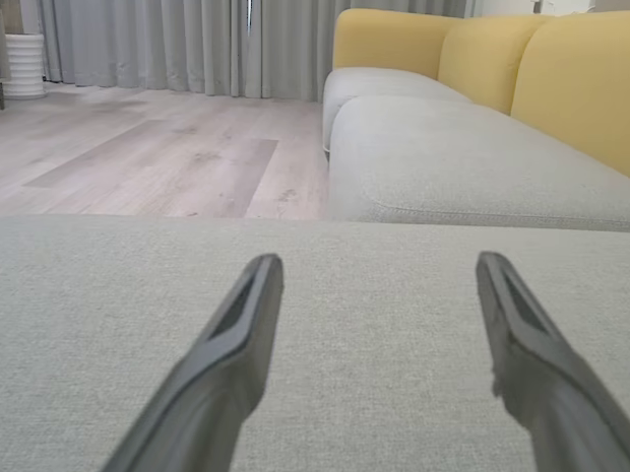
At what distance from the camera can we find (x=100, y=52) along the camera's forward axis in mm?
3655

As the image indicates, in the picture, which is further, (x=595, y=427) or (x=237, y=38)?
(x=237, y=38)

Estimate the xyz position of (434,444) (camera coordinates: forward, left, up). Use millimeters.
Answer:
(237, -58, -102)

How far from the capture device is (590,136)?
43.63 inches

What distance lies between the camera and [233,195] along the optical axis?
1683 mm

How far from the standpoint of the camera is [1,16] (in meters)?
2.665

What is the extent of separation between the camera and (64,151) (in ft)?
6.854

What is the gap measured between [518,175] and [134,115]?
2.517 meters

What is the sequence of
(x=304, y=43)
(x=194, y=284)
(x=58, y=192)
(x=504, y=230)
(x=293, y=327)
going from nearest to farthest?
(x=293, y=327) < (x=194, y=284) < (x=504, y=230) < (x=58, y=192) < (x=304, y=43)

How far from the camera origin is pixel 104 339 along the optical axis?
307 mm

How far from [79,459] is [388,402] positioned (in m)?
0.146

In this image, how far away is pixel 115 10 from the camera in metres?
3.549

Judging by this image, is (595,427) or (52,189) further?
(52,189)

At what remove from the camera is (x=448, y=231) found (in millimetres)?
494

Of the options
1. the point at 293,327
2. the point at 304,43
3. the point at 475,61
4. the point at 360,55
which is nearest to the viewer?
the point at 293,327

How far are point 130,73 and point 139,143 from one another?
174.7 centimetres

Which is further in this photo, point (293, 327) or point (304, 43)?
point (304, 43)

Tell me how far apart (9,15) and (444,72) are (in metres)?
2.485

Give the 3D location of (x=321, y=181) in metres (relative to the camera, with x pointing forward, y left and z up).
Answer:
(1.885, -0.028, 0.208)

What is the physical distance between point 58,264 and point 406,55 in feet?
8.633

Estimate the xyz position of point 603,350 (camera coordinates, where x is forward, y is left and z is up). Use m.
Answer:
(0.296, -0.183, -0.074)

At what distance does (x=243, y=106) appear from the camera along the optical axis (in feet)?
10.920

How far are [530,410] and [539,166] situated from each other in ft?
2.730
